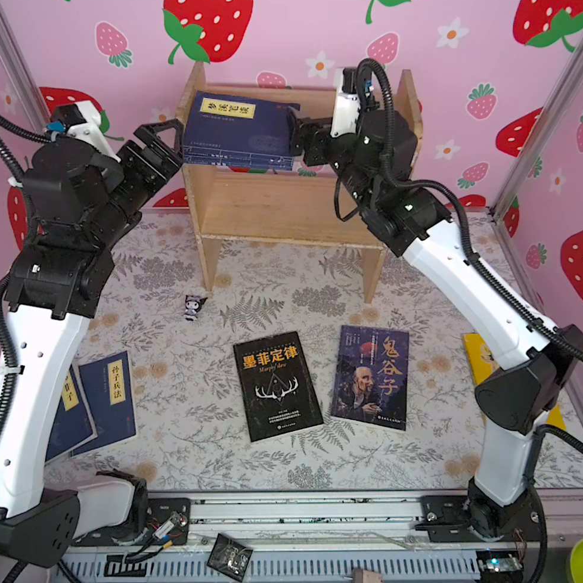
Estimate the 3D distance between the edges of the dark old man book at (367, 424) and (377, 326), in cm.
20.8
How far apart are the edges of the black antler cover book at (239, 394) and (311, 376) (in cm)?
15.2
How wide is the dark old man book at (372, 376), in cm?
15.2
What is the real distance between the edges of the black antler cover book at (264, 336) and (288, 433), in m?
0.206
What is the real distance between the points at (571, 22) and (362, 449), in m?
0.955
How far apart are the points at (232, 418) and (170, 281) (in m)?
0.381
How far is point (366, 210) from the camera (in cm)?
56.6
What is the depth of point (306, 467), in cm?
81.4
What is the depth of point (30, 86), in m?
0.959
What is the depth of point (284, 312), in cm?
103.2
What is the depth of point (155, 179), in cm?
52.8
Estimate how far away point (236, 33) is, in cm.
91.1
